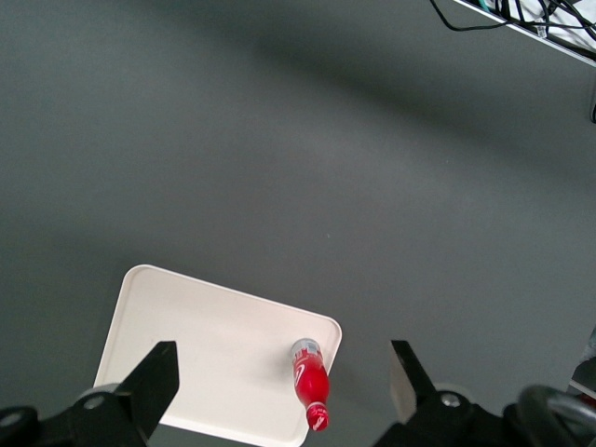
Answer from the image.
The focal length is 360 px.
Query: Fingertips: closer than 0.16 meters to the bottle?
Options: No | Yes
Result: No
